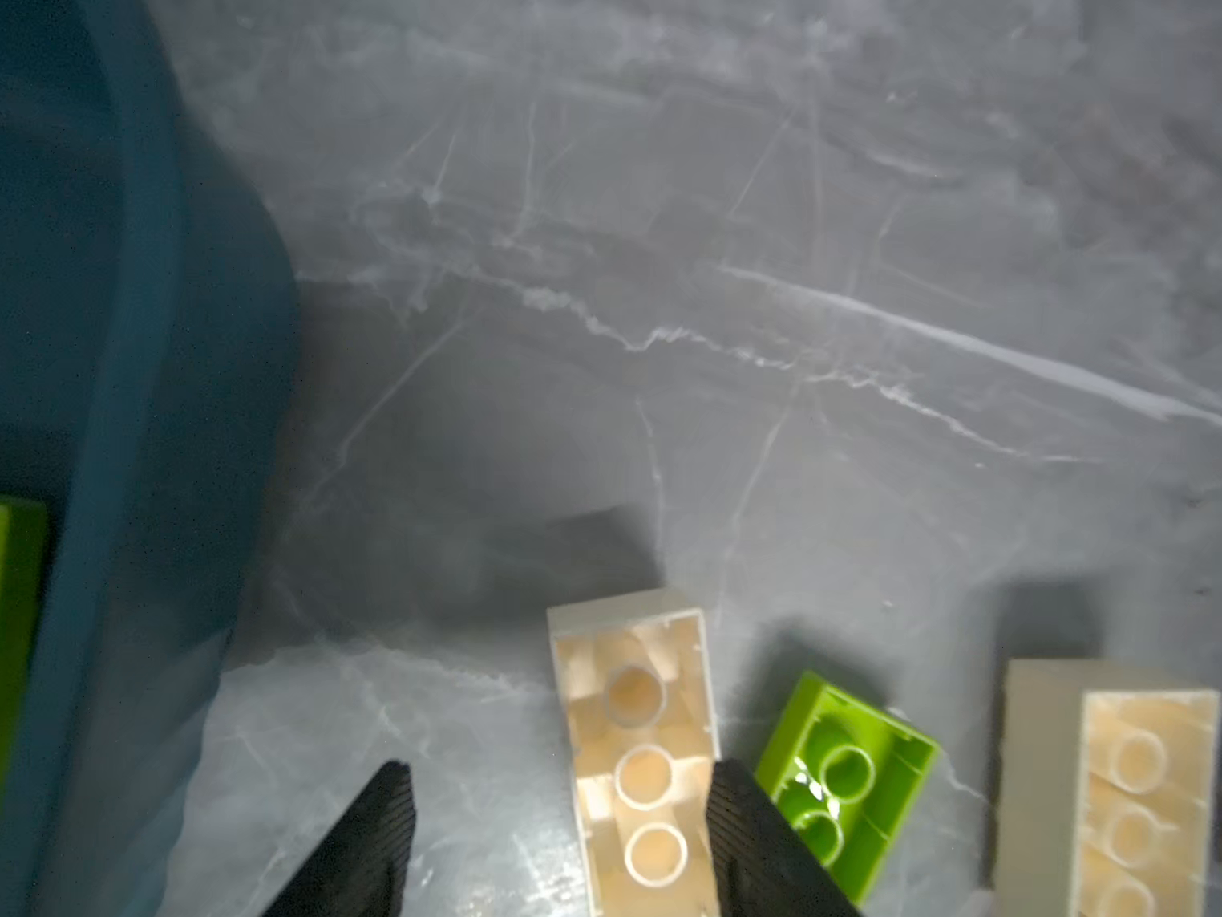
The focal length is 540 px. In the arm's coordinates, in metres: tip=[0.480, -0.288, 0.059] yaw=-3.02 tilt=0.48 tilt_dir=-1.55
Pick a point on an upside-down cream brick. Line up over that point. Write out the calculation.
Upside-down cream brick: at (637, 773)
Where the gripper would land: (554, 712)
Offset right in the picture ≈ 0.017 m
Offset up in the picture ≈ -0.004 m
Picture right, in the arm's axes = (cos(yaw), sin(yaw)) = (cos(-3.02), sin(-3.02)) = (-0.993, -0.121)
Picture up, in the arm's axes = (-sin(yaw), cos(yaw)) = (0.121, -0.993)
Move = offset right * picture right + offset up * picture up = 0.017 * (-0.993, -0.121) + (-0.004) * (0.121, -0.993) = (-0.017, 0.002) m
Target = tip + move = (0.480, -0.288) + (-0.017, 0.002) = (0.463, -0.286) m
Distance to move = sqrt((-0.017)^2 + 0.002^2) = 0.017 m
Lined up to begin with (within 0.02 m)? 0.017 < 0.02, so yes
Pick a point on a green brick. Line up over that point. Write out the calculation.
Green brick: at (843, 773)
Where the gripper would land: (554, 712)
Offset right in the picture ≈ 0.068 m
Offset up in the picture ≈ -0.012 m
Picture right, in the arm's axes = (cos(yaw), sin(yaw)) = (cos(-3.02), sin(-3.02)) = (-0.993, -0.121)
Picture up, in the arm's axes = (-sin(yaw), cos(yaw)) = (0.121, -0.993)
Move = offset right * picture right + offset up * picture up = 0.068 * (-0.993, -0.121) + (-0.012) * (0.121, -0.993) = (-0.069, 0.004) m
Target = tip + move = (0.480, -0.288) + (-0.069, 0.004) = (0.411, -0.284) m
Distance to move = sqrt((-0.069)^2 + 0.004^2) = 0.069 m
Lined up to begin with (within 0.02 m)? 0.069 >= 0.02, so no
